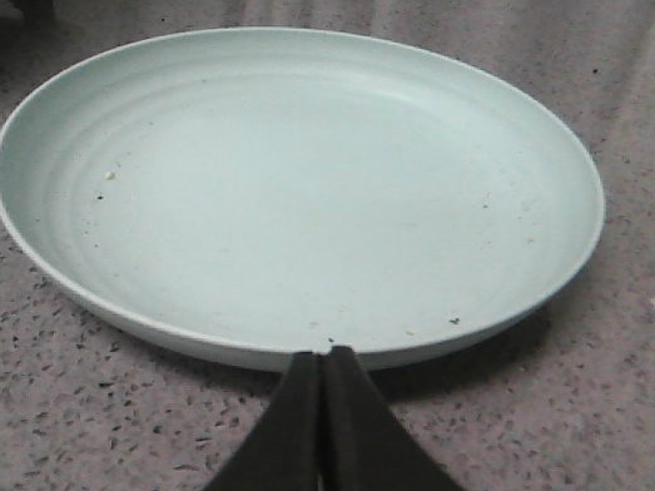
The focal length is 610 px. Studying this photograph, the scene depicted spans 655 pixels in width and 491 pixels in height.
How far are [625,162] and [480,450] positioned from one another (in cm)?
17.6

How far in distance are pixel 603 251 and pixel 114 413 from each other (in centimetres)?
17.2

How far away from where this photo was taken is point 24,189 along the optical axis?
0.655 feet

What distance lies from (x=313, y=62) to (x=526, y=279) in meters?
0.155

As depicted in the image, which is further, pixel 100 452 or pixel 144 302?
pixel 144 302

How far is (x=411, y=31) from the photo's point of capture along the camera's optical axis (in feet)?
1.249

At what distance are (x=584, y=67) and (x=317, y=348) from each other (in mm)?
271

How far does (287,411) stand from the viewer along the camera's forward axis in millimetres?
90

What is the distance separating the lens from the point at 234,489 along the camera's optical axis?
0.072 metres

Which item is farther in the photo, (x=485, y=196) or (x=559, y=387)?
(x=485, y=196)

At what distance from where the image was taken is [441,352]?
15.5cm

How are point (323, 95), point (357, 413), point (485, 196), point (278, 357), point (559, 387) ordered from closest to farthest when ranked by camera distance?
point (357, 413), point (278, 357), point (559, 387), point (485, 196), point (323, 95)

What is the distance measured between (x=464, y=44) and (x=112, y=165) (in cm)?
23.2

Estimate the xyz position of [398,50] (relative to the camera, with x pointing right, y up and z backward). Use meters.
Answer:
(0.033, 0.091, -0.285)

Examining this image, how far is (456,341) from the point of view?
0.151 meters

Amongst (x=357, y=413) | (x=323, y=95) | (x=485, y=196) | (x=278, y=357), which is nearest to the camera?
(x=357, y=413)

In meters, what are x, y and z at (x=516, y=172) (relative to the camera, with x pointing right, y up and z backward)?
(0.075, 0.029, -0.242)

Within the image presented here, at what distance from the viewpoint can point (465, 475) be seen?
0.151m

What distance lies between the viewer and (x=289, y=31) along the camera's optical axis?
0.290 meters

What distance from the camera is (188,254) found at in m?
0.200

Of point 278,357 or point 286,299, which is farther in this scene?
point 286,299

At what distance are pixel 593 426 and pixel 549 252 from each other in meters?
0.060

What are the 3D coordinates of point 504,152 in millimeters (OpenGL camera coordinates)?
(72, 38, -250)
